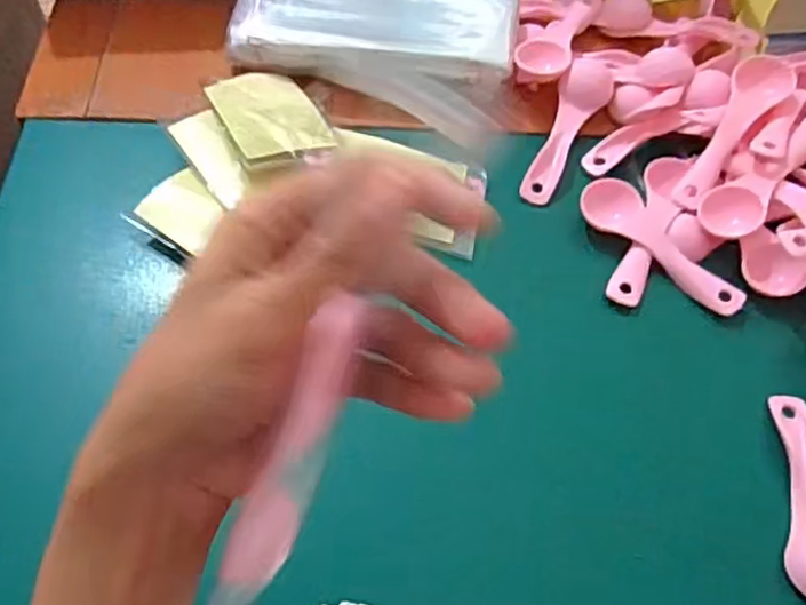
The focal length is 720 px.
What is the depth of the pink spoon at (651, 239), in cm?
44.1
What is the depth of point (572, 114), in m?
0.465
